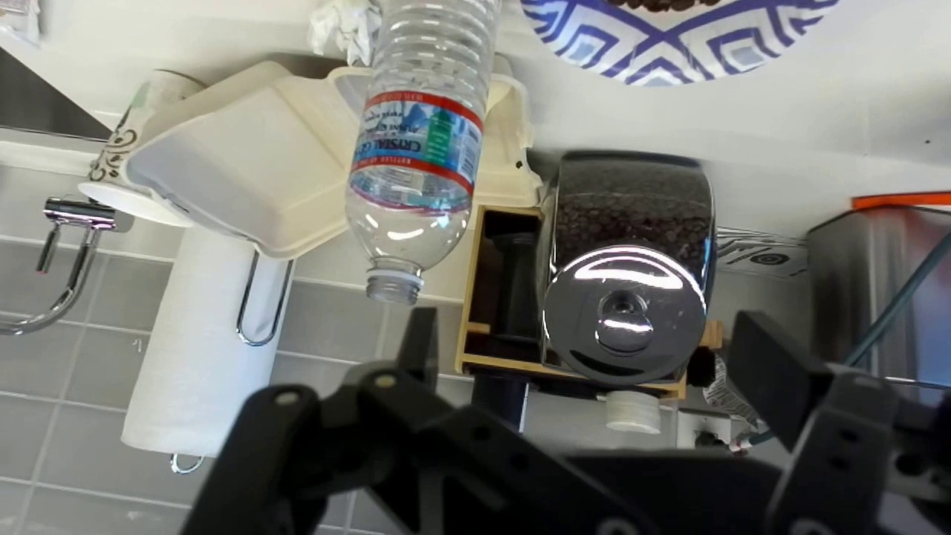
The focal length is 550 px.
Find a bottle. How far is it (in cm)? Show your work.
Position in the image: (423, 148)
Opposite edges: (358, 136), (480, 157)
Apparent size = √((480 - 358)² + (157 - 136)²) = 124 px
Actual size ≈ 6.1 cm
Depth = focal length · actual size / apparent size = 550 · 6.1 / 124 = 27.1 cm
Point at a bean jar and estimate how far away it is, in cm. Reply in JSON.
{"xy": [632, 200], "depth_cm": 44.0}
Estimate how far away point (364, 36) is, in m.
0.336
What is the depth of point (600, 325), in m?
0.437
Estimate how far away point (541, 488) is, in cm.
7.7
